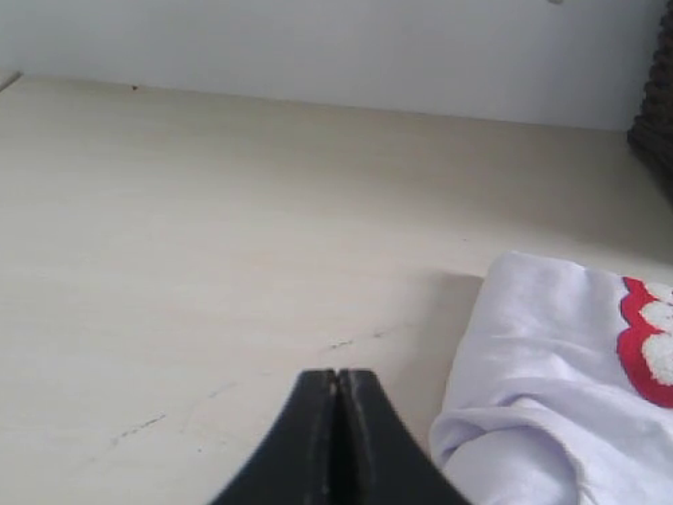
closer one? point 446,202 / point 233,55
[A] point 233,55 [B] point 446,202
[B] point 446,202
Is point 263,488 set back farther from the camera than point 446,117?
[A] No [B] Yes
[A] No
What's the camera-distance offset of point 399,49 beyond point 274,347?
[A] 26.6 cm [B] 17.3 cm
[A] 26.6 cm
